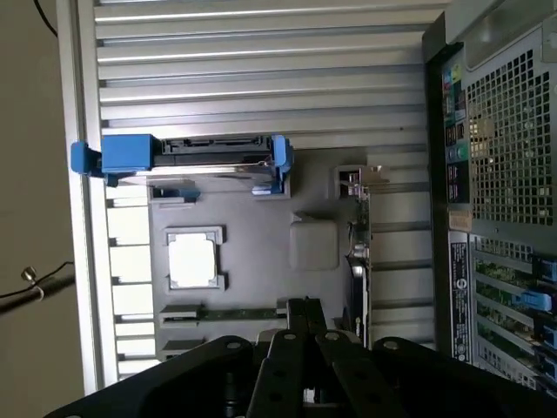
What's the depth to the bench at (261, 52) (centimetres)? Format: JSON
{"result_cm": 34.3}
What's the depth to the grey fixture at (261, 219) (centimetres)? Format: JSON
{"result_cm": 33.6}
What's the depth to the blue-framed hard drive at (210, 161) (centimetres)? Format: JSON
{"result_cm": 18.7}
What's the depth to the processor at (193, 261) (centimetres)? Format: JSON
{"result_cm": 32.4}
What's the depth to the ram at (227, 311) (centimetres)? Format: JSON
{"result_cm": 33.8}
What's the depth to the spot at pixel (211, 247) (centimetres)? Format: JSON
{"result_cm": 32.3}
